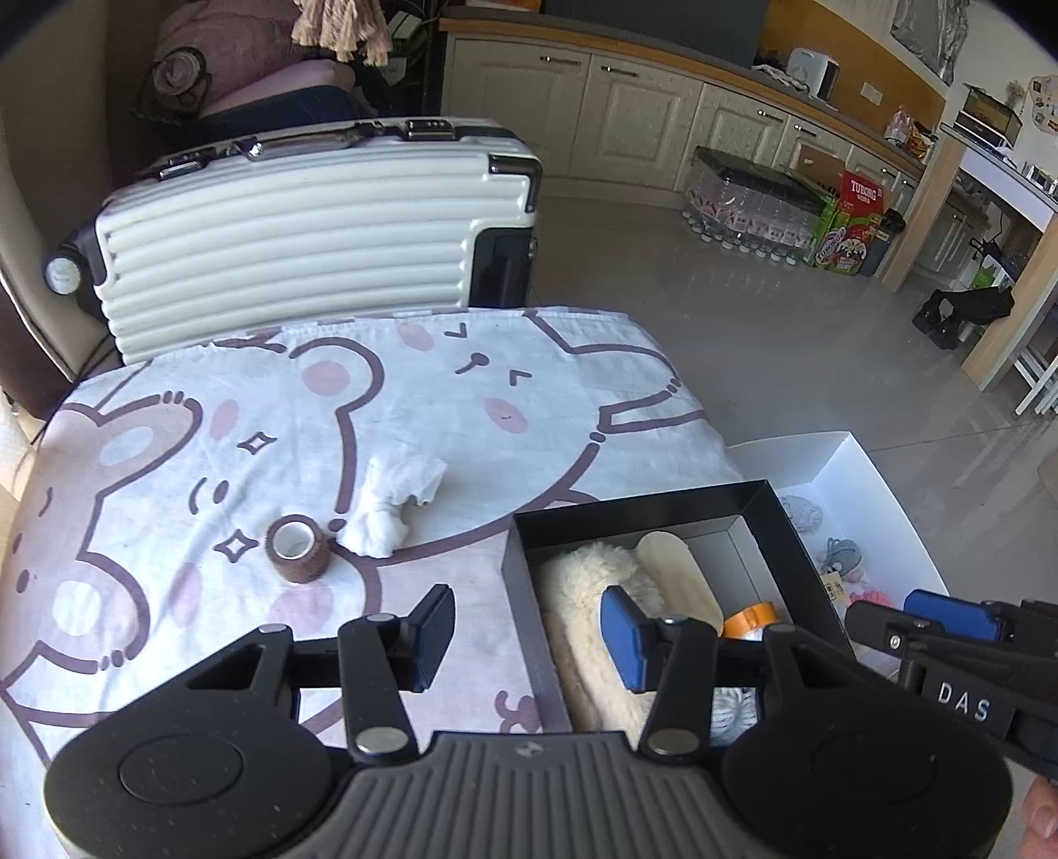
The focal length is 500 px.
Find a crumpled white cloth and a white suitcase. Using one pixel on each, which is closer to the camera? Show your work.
Crumpled white cloth: pixel (396, 501), depth ≈ 33.1 cm
White suitcase: pixel (297, 238), depth ≈ 39.9 cm
Compare the depths: 33.1 < 39.9
Closer: crumpled white cloth
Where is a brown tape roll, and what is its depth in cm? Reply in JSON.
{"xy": [299, 548], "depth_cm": 31.8}
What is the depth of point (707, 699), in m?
0.07
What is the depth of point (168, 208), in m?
0.31
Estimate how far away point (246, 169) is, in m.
0.34
